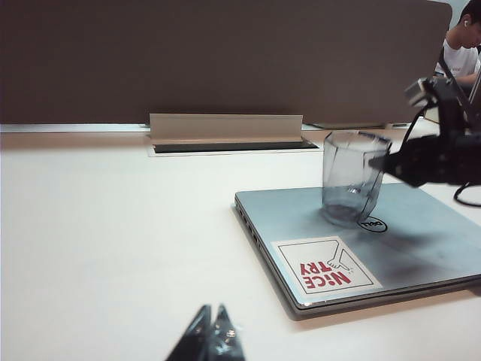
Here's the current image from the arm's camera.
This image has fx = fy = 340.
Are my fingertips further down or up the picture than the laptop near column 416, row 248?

The fingertips are further down in the picture.

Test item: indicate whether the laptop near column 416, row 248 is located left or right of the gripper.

For the laptop near column 416, row 248, it's right.

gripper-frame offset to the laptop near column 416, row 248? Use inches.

It's 8.4 inches to the right, 7.7 inches down and 10.4 inches forward.

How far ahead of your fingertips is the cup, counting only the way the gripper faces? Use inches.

Something like 12.5 inches.

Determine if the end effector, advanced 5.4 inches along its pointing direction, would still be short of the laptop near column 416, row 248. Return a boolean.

True

